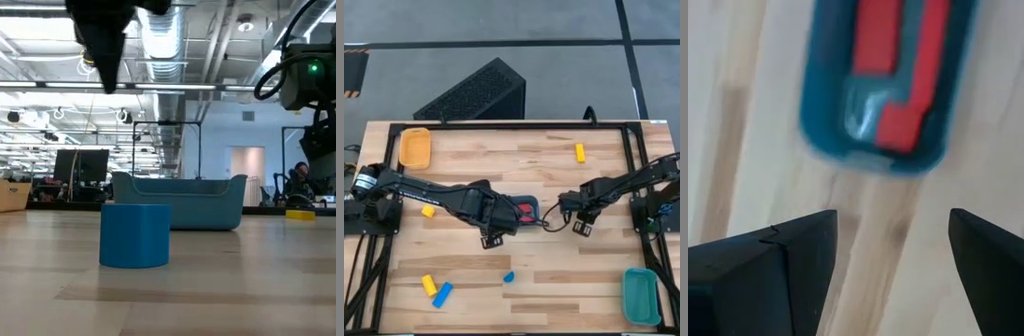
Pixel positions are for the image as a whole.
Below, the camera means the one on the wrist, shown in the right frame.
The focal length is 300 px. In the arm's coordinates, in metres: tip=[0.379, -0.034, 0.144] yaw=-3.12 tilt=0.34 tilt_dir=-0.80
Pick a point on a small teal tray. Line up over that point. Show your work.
Small teal tray: pixel (842, 140)
Where the gripper would land: (918, 175)
Gap right in the picture ≈ -0.060 m
Gap up in the picture ≈ 0.029 m
Picture right, in the arm's axes = (cos(yaw), sin(yaw)) = (cos(-3.12), sin(-3.12)) = (-1.000, -0.022)
Picture up, in the arm's axes = (-sin(yaw), cos(yaw)) = (0.022, -1.000)
Move = gap right × picture right + gap up × picture up = -0.060 × (-1.000, -0.022) + 0.029 × (0.022, -1.000) = (0.061, -0.028) m
Target = tip + move = (0.379, -0.034) + (0.061, -0.028) = (0.440, -0.062) m
Distance to move = √(0.061² + (-0.028)²) = 0.067 m
Lined up before moving (within 0.02 m)? 0.067 ≥ 0.02, so no
